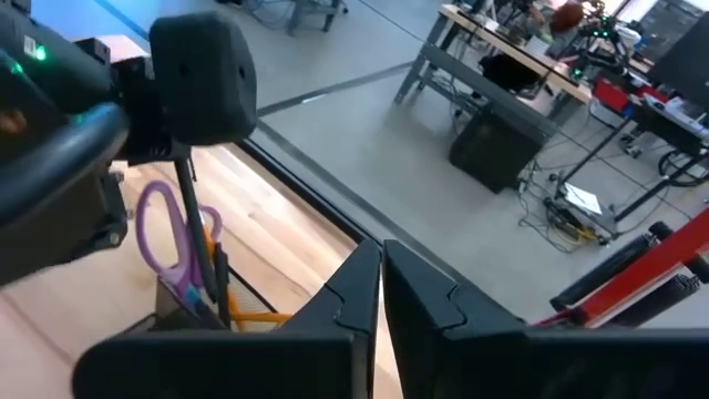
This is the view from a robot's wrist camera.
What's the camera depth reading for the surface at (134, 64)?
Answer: Approx. 0.6 ft
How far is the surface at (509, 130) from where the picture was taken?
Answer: Approx. 8.8 ft
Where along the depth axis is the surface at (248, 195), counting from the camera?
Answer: Approx. 1.8 ft
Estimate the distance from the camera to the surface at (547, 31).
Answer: Approx. 9.2 ft
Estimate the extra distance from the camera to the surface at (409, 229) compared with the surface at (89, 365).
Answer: Approx. 7.3 ft
